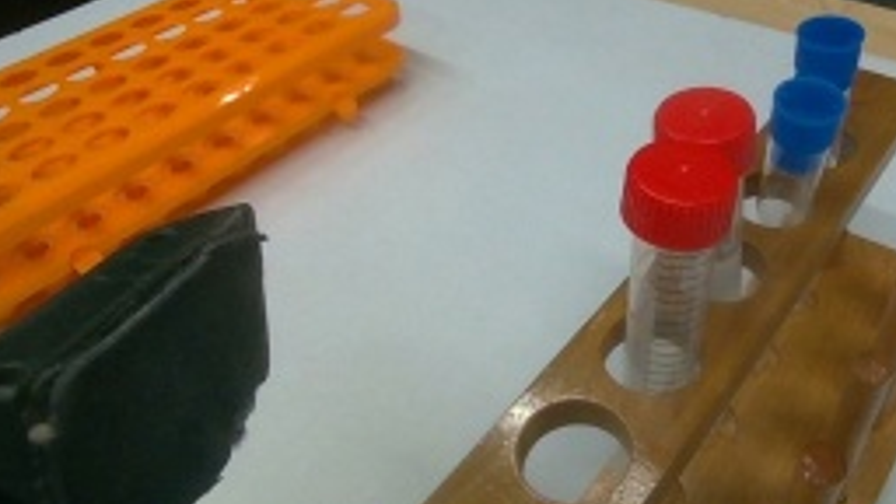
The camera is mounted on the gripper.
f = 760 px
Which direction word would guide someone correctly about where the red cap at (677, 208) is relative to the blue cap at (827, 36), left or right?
left
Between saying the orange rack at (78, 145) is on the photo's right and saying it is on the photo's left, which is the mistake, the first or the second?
the first
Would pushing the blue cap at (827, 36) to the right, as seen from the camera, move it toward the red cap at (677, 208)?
no
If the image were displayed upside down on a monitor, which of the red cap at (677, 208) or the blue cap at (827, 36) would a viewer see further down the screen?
the blue cap
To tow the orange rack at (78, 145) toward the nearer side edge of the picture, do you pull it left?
yes
